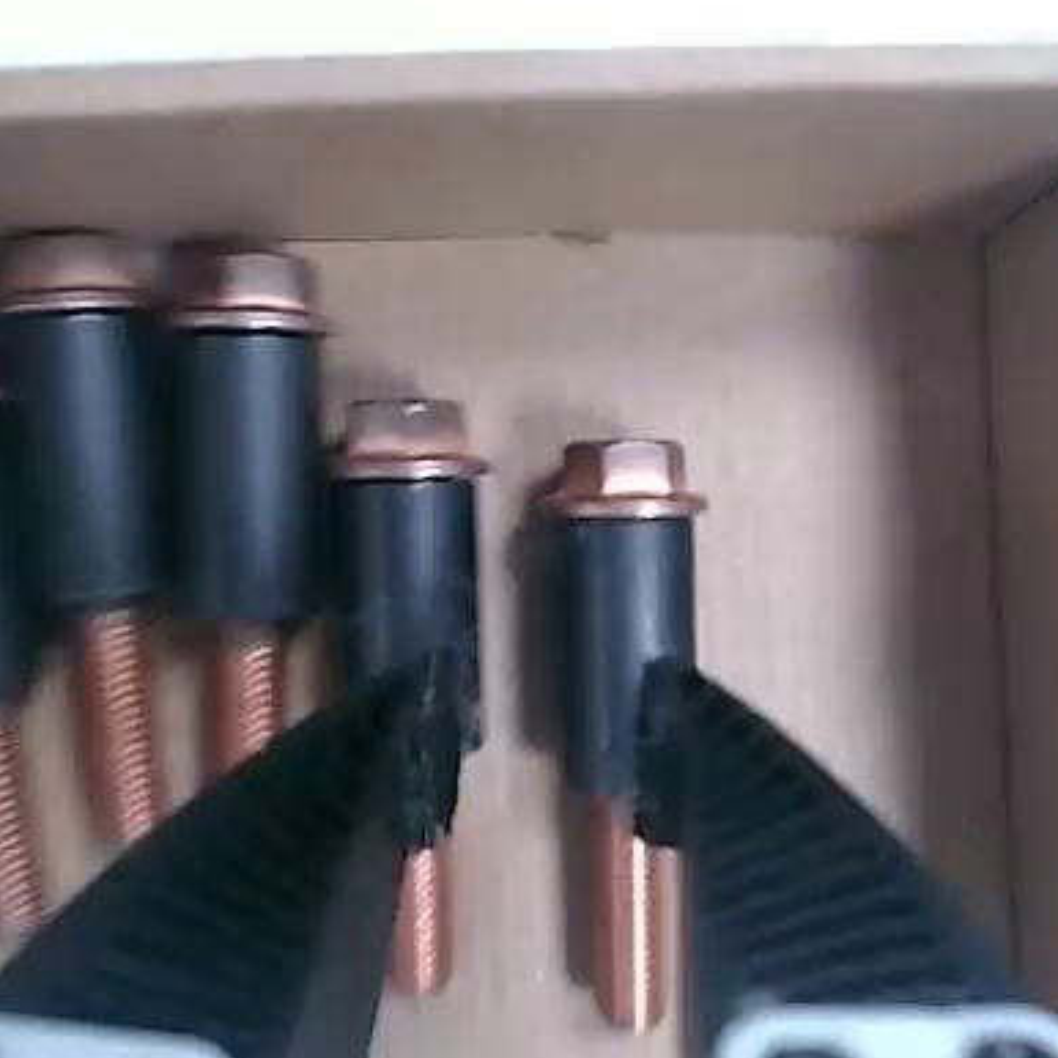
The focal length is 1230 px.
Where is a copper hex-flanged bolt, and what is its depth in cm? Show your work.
Pixel: (623, 502)
Edges: (624, 439), (624, 1026)
Size in the image = 1026 - 439 = 587 px
Real size ≈ 7.7 cm
Depth = focal length × real size / size in the image = 1230 × 7.7 / 587 = 16.1 cm
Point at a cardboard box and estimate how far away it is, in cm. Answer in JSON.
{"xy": [916, 289], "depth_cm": 16.8}
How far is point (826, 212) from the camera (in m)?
0.157
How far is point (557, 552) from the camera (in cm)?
16.6
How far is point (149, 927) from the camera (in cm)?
9.0
